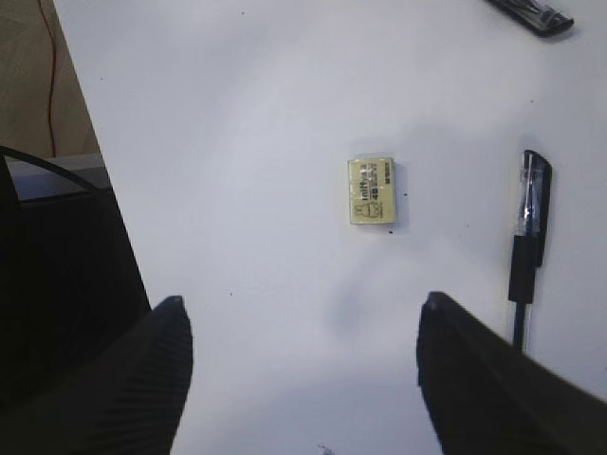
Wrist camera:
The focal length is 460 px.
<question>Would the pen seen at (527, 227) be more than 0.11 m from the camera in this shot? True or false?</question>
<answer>True.</answer>
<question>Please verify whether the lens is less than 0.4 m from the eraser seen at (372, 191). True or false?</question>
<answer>True.</answer>
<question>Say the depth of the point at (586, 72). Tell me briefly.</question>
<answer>The point at (586, 72) appears at a camera distance of 0.21 m.</answer>
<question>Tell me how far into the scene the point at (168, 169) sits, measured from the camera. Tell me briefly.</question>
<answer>Looking through the camera, the point at (168, 169) is about 0.27 m away.</answer>
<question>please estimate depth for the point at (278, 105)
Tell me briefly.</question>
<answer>The point at (278, 105) has a depth from the camera of 0.25 m.</answer>
